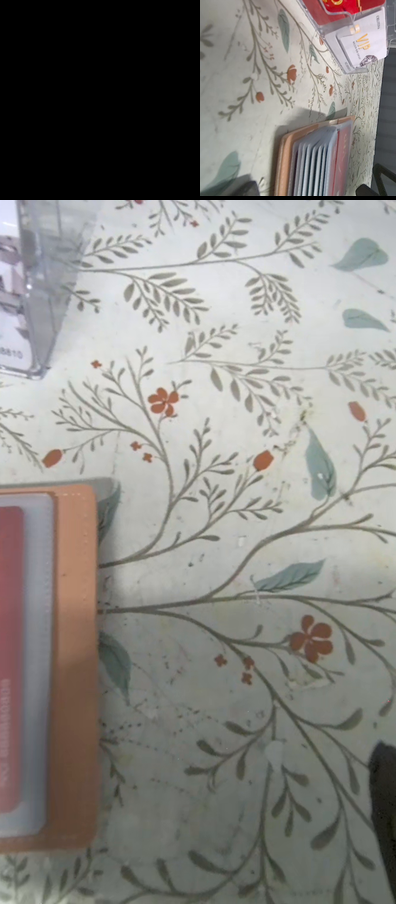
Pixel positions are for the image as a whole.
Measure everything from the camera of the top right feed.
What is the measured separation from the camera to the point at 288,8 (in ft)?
0.378

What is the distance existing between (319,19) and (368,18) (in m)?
0.044

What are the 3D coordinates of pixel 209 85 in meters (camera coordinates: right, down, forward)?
(-0.032, -0.005, 0.081)

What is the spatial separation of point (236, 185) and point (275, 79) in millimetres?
53

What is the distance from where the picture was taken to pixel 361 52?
18.9 cm

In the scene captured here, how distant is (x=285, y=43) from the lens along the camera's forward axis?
11.8 cm

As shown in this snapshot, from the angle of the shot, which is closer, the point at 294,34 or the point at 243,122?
the point at 243,122

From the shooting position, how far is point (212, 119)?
84 millimetres

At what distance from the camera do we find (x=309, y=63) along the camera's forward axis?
14.6cm

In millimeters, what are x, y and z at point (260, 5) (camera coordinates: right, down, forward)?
(-17, -43, 96)

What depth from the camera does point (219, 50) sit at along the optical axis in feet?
0.270

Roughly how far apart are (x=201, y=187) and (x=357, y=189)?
0.187 meters

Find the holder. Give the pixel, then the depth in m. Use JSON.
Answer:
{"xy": [281, 177], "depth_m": 0.115}

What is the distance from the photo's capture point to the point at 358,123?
0.348 metres

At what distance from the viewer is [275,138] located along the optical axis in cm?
12.2

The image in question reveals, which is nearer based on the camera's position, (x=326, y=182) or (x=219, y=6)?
(x=219, y=6)

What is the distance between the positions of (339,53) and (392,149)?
2.154ft

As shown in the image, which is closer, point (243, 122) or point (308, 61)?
point (243, 122)
